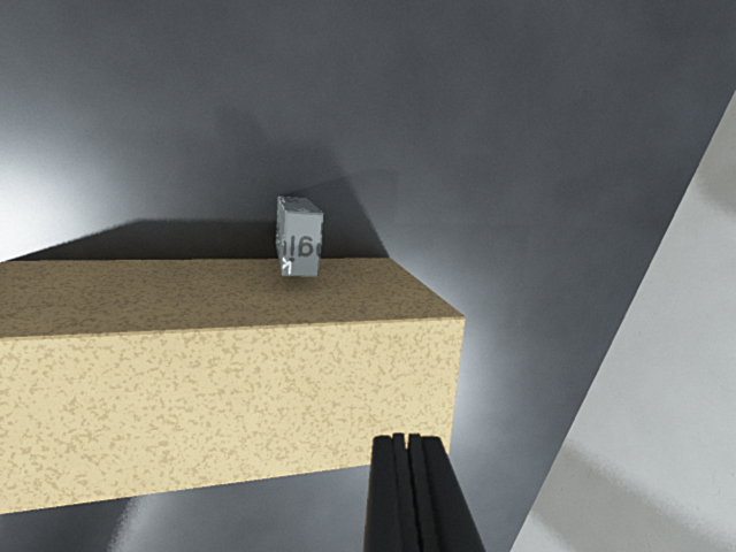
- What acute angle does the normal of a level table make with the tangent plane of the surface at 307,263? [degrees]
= 90
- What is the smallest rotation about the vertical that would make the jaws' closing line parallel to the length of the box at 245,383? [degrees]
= 2
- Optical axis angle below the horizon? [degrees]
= 69
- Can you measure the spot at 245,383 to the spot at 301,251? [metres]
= 0.05
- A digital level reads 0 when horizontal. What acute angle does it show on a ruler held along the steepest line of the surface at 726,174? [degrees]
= 90
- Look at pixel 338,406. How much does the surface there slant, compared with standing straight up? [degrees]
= 90
